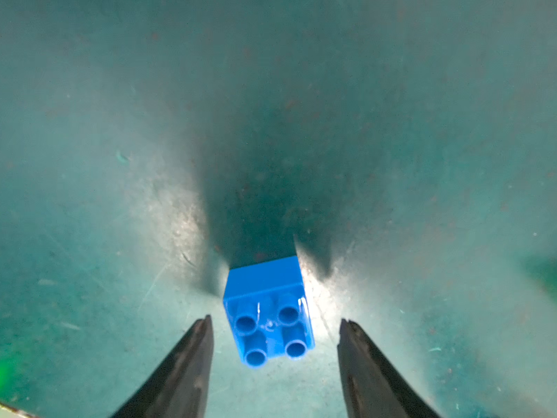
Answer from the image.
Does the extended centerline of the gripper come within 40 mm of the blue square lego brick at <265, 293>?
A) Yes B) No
A)
